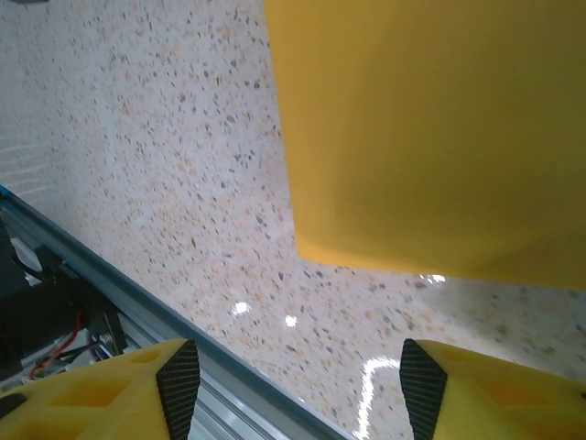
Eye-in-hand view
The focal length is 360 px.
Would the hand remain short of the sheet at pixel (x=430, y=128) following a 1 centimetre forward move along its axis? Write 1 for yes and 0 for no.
1
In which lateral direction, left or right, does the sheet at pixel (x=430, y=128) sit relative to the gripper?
Right.
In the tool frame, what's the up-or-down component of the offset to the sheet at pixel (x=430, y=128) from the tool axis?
Up by 5.4 centimetres.
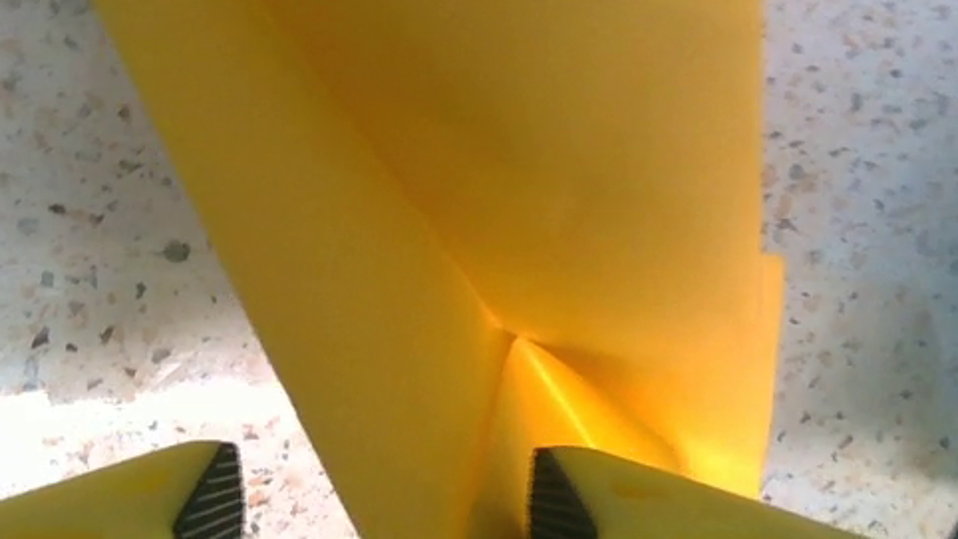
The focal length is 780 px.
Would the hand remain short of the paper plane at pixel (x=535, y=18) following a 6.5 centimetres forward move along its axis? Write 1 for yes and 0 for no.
0
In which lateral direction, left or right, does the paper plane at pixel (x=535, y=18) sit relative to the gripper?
Right.
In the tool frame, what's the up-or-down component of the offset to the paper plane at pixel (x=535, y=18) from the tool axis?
Up by 4.5 centimetres.
